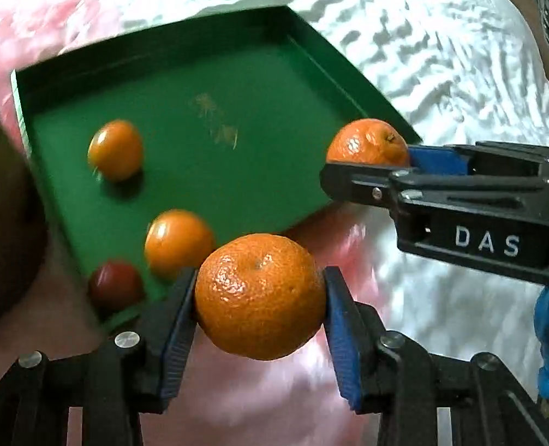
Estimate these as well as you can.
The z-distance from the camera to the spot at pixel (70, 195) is 20 centimeters.
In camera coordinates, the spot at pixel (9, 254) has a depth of 15 centimeters.
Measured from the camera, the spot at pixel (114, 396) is 6 centimeters away.
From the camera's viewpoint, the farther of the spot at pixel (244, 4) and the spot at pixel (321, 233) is the spot at pixel (244, 4).
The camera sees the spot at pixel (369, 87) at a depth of 31 centimeters.
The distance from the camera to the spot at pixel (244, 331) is 10 centimeters.
